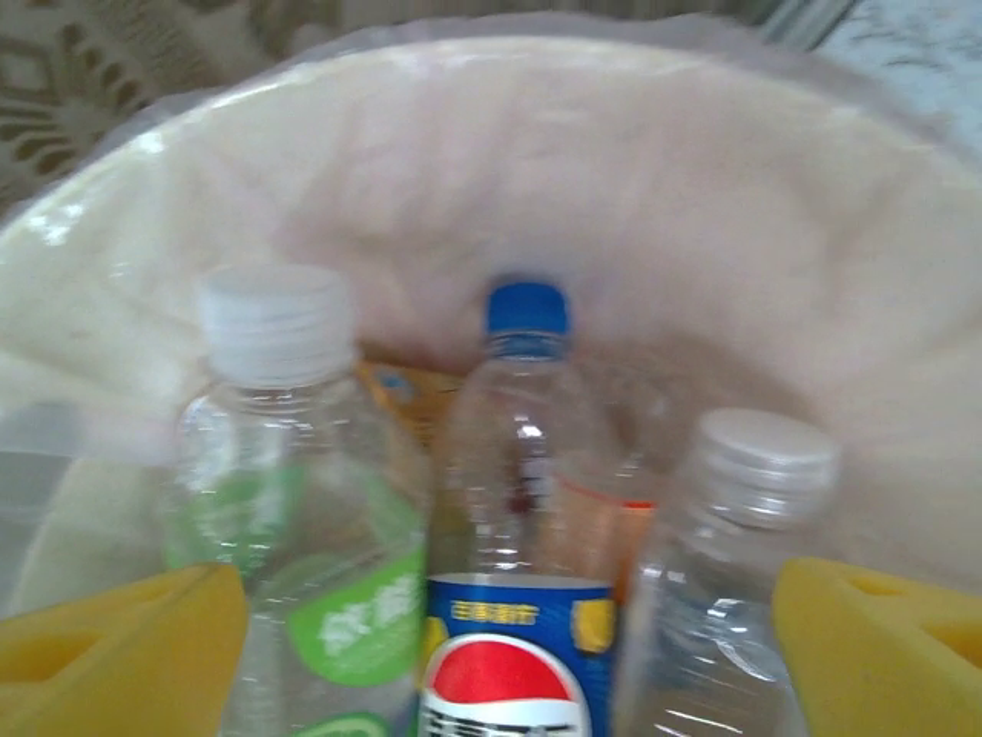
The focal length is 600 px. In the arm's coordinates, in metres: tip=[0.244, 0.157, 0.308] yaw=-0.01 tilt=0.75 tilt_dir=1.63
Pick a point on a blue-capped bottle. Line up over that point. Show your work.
Blue-capped bottle: pixel (523, 564)
Going straight down, the gripper lands at: (525, 571)
Offset right in the picture ≈ -0.001 m
Offset up in the picture ≈ 0.002 m
Picture right, in the arm's axes = (cos(yaw), sin(yaw)) = (cos(-0.01), sin(-0.01)) = (1.000, -0.010)
Picture up, in the arm's axes = (-sin(yaw), cos(yaw)) = (0.010, 1.000)
Move = offset right * picture right + offset up * picture up = -0.001 * (1.000, -0.010) + 0.002 * (0.010, 1.000) = (-0.001, 0.002) m
Target = tip + move = (0.244, 0.157) + (-0.001, 0.002) = (0.243, 0.159) m
Distance to move = sqrt((-0.001)^2 + 0.002^2) = 0.002 m
Lined up before moving (within 0.02 m)? 0.002 < 0.02, so yes
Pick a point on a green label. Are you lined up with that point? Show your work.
Green label: pixel (356, 636)
Going straight down, the gripper lands at: (525, 571)
Offset right in the picture ≈ -0.040 m
Offset up in the picture ≈ -0.013 m
Picture right, in the arm's axes = (cos(yaw), sin(yaw)) = (cos(-0.01), sin(-0.01)) = (1.000, -0.010)
Picture up, in the arm's axes = (-sin(yaw), cos(yaw)) = (0.010, 1.000)
Move = offset right * picture right + offset up * picture up = -0.040 * (1.000, -0.010) + (-0.013) * (0.010, 1.000) = (-0.040, -0.013) m
Target = tip + move = (0.244, 0.157) + (-0.040, -0.013) = (0.204, 0.144) m
Distance to move = sqrt((-0.040)^2 + (-0.013)^2) = 0.042 m
Lined up (within 0.02 m)? 0.042 >= 0.02, so no
